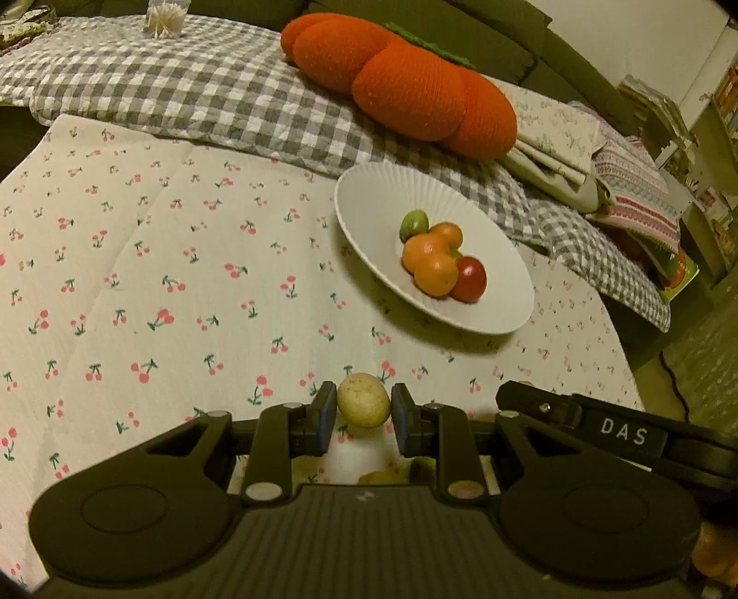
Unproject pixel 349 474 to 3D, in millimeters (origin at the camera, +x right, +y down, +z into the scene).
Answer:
(-8, 92, 177)

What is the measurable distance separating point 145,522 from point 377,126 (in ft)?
1.360

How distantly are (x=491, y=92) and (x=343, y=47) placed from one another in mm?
197

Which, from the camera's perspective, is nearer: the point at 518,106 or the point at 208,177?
the point at 208,177

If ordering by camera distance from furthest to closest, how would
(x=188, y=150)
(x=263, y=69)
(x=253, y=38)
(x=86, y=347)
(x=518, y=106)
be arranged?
1. (x=518, y=106)
2. (x=253, y=38)
3. (x=263, y=69)
4. (x=188, y=150)
5. (x=86, y=347)

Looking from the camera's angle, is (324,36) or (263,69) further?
(263,69)

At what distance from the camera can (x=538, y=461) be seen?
0.215 feet

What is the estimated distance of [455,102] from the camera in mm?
327

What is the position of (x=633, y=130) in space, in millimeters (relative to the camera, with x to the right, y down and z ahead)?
(947, -629, 802)

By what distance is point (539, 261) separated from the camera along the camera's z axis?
42.3 centimetres

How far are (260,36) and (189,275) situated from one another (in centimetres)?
60.2

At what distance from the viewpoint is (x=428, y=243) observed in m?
0.270

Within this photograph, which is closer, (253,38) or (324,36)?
(324,36)

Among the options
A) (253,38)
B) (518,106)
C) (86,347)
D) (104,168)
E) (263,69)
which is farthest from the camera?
(518,106)

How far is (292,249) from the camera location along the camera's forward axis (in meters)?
0.259

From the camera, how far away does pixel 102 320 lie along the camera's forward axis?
0.541ft

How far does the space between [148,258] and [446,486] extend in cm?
23.0

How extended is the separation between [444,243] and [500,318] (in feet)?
0.262

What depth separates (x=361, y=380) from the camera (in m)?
0.156

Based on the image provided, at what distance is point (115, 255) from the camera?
19.2cm

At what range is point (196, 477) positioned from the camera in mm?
60

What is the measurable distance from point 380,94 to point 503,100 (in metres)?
0.190

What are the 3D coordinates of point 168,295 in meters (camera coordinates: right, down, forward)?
(-0.126, -0.009, 0.197)
